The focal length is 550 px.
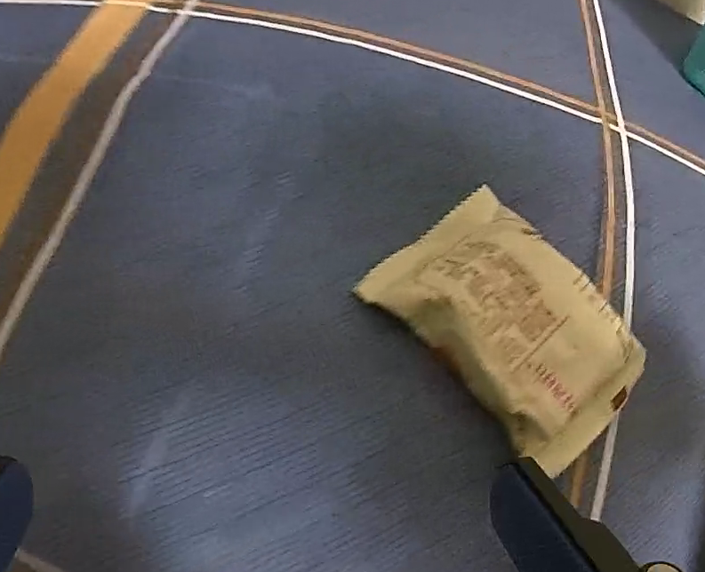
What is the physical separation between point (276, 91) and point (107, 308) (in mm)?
105

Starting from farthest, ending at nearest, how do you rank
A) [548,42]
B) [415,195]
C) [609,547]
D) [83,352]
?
[548,42] → [415,195] → [83,352] → [609,547]

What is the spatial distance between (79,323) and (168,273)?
1.30 inches

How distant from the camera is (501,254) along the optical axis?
0.546 feet

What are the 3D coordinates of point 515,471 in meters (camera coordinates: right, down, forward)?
(0.034, 0.036, 0.102)

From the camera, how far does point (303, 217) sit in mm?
180

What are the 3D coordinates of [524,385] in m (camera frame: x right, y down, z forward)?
(0.050, 0.028, 0.149)

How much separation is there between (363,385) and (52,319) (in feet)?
0.328

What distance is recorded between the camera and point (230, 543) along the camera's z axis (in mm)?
136

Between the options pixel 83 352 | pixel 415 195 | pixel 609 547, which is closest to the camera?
pixel 609 547

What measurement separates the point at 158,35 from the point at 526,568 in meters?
0.233

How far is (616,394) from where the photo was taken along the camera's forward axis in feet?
0.526

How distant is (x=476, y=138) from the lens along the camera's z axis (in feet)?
0.668

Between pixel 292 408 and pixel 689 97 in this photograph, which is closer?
pixel 292 408

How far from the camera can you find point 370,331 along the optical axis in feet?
0.547

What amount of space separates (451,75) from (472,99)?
1.6 centimetres

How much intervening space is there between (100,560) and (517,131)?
0.693 ft

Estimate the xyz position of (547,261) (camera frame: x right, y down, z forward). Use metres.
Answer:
(0.063, -0.008, 0.167)

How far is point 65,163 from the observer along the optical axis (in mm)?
178

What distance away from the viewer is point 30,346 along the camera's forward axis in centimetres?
14.9

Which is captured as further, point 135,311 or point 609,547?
point 135,311

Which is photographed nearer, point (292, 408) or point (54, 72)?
point (292, 408)

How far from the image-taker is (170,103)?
0.635 feet
